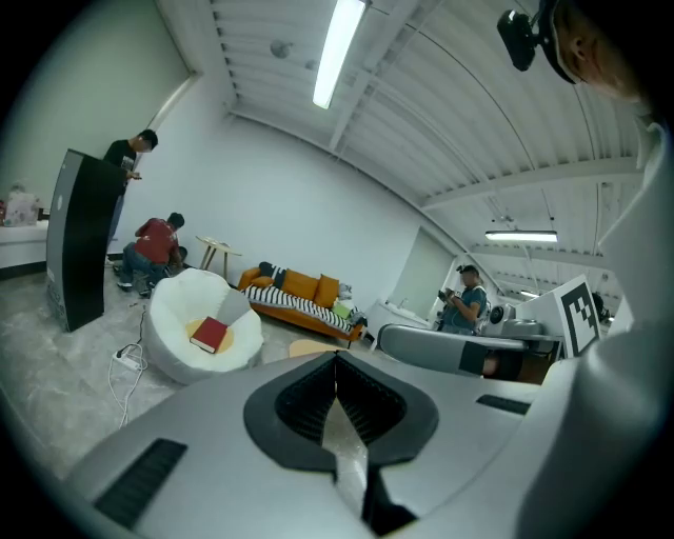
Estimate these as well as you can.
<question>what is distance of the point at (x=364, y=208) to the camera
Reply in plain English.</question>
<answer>The point at (x=364, y=208) is at a depth of 2.64 metres.</answer>
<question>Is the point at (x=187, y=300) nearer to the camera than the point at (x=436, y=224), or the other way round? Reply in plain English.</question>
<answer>Of the point at (x=436, y=224) and the point at (x=187, y=300), the camera is closer to the point at (x=187, y=300).</answer>
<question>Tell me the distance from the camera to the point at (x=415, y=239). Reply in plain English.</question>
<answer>The distance between the camera and the point at (x=415, y=239) comes out to 2.98 metres.</answer>
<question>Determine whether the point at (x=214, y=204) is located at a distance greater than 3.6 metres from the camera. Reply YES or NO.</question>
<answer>NO</answer>
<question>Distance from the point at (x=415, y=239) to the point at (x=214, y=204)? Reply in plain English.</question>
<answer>The Euclidean distance from the point at (x=214, y=204) to the point at (x=415, y=239) measures 3.66 metres.</answer>
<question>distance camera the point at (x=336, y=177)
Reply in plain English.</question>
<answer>The point at (x=336, y=177) has a depth from the camera of 2.45 metres.</answer>
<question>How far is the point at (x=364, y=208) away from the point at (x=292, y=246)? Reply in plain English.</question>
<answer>Going straight from the point at (x=364, y=208) to the point at (x=292, y=246) covers 1.40 metres.</answer>
